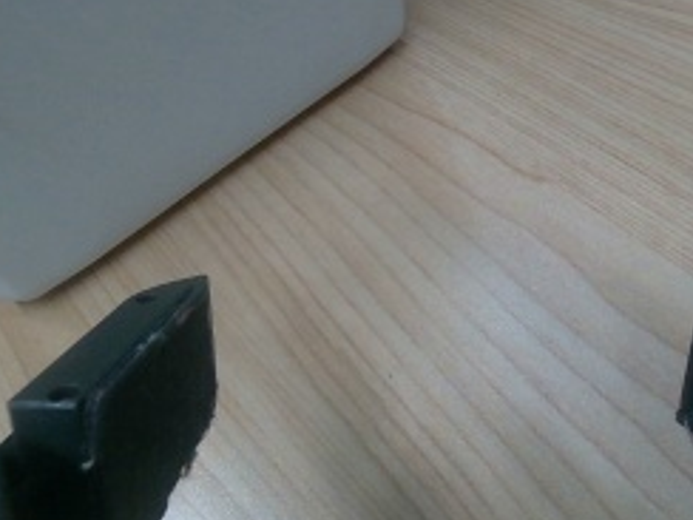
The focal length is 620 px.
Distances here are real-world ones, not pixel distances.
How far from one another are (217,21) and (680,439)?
148 millimetres

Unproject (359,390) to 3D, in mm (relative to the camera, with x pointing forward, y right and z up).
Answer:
(144, 3, -31)

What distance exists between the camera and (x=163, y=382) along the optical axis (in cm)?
8.0

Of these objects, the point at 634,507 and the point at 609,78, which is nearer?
the point at 634,507

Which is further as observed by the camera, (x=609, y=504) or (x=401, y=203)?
(x=401, y=203)

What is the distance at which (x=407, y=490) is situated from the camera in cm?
12.8

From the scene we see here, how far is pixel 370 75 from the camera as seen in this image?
21.0 centimetres

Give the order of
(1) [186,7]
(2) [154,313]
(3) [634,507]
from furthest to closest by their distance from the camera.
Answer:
(1) [186,7] → (3) [634,507] → (2) [154,313]

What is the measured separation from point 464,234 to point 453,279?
1.5 centimetres

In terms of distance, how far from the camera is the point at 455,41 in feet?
0.695

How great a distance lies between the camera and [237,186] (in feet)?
0.632

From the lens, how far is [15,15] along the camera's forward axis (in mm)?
135

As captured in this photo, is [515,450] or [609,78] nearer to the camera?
[515,450]

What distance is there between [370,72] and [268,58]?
0.045 m

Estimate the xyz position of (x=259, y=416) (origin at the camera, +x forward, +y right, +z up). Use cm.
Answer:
(14.6, -2.0, -3.7)

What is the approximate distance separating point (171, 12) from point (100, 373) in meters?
0.113

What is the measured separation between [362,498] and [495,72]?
13.9 centimetres

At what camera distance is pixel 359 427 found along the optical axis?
13.9 centimetres

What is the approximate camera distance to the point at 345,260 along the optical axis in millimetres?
167

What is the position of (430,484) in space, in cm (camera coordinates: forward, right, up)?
(12.8, 1.8, -4.8)

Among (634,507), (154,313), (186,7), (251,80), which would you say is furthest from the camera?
(251,80)

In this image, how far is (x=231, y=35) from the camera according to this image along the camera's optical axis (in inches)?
6.63
